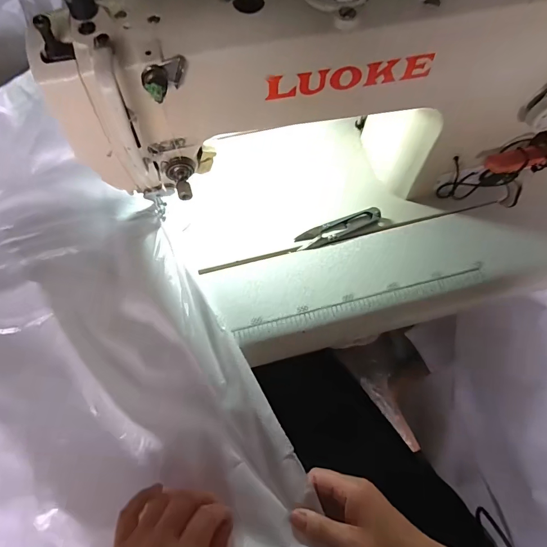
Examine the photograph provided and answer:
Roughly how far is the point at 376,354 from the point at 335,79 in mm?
1039

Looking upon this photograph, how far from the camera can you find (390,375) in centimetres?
113.5

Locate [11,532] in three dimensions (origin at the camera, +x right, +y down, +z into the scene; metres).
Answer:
(-0.215, 0.212, 0.299)

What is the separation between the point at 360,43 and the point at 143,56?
0.146 m

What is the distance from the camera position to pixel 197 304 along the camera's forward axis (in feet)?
1.304

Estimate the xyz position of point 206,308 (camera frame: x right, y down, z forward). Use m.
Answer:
(-0.071, 0.037, 0.396)

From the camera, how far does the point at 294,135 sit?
0.511 metres

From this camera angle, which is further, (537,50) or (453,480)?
(453,480)

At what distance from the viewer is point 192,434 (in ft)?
1.185

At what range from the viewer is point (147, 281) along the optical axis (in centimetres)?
40.6

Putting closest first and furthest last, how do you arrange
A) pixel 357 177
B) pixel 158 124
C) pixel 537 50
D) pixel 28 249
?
pixel 158 124, pixel 537 50, pixel 28 249, pixel 357 177

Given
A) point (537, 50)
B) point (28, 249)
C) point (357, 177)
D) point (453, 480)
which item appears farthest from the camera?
point (453, 480)

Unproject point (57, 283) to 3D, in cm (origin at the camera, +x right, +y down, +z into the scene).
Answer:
(-22.6, 1.1, 39.2)

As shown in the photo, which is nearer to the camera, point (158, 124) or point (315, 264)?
point (158, 124)

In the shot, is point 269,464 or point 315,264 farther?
point 315,264

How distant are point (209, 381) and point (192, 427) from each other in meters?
0.046

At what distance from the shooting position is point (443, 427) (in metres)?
0.584

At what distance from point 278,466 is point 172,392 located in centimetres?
12.3

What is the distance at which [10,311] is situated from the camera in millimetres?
369

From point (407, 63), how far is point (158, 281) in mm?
299

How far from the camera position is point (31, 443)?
0.327 meters

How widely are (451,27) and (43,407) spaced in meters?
0.451

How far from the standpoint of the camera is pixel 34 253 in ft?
1.318
